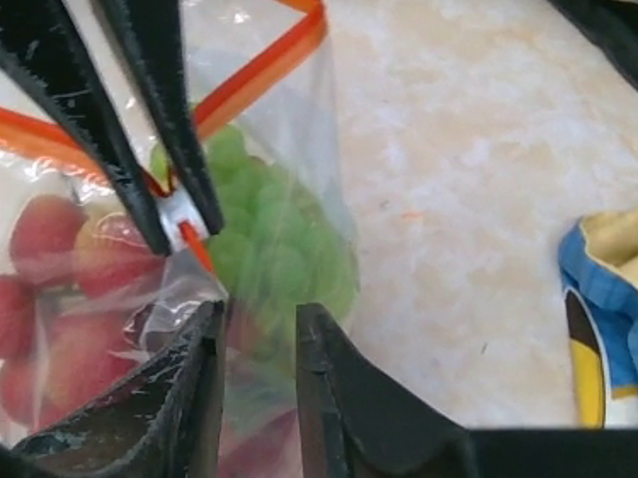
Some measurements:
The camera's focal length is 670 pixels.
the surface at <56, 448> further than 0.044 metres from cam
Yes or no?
Yes
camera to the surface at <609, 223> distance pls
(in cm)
39.1 centimetres
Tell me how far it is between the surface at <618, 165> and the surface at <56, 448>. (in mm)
451 millimetres
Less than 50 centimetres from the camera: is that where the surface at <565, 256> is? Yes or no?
Yes
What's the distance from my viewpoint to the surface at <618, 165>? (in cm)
45.4 centimetres
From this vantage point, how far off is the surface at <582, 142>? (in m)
0.461 metres
